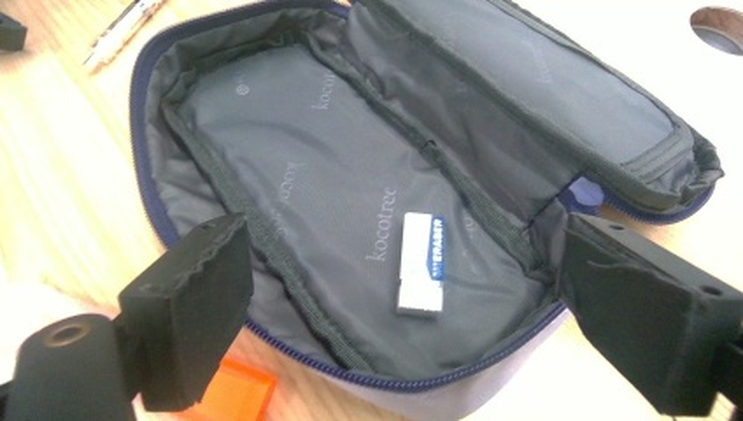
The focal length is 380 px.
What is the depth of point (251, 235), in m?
0.165
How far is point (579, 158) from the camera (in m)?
0.153
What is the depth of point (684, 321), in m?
0.061
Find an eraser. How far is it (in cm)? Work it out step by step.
Location: (421, 262)
Edges: (400, 261), (444, 264)
Size in the image = √((444 - 400)² + (264 - 261)²) = 44 px
Physical size ≈ 1.8 cm
Distance from the camera = focal length × physical size / size in the image = 380 × 1.8 / 44 = 15.5 cm
